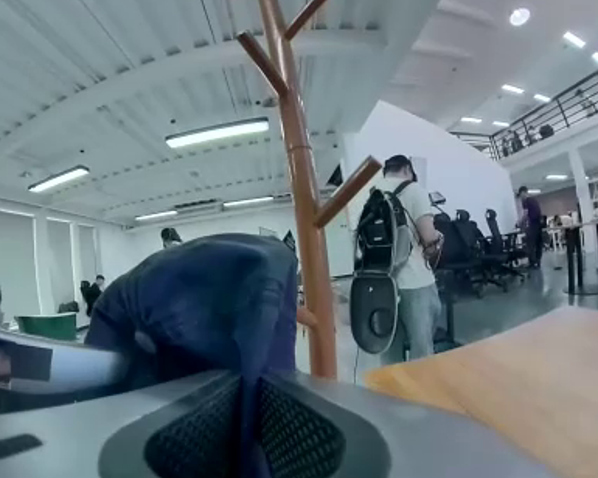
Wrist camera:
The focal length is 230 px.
i need the depth for the surface at (429, 329)
[A] 7.8 feet
[B] 14.0 feet
[C] 4.4 feet
[D] 2.4 feet
C
Say the depth of the coat rack at (299, 148).
[A] 1.6 feet
[B] 0.9 feet
[C] 2.7 feet
B
How far apart are the surface at (312, 294) and the coat rack at (299, 148) in real space, point to point?
[A] 0.1 feet
[B] 0.6 feet
[C] 1.2 feet
[D] 0.3 feet
B
Estimate how far the surface at (187, 216) lies from the surface at (145, 124) in the physical scene.
[A] 11.0 feet
[B] 5.1 feet
A
Distance of the surface at (34, 256) from the lens?
[A] 5.3 feet
[B] 18.5 feet
[C] 34.5 feet
[D] 9.9 feet
D
How far away from the viewer does the surface at (70, 70) sit?
[A] 13.0 feet
[B] 23.4 feet
[C] 4.0 feet
[D] 7.2 feet
C
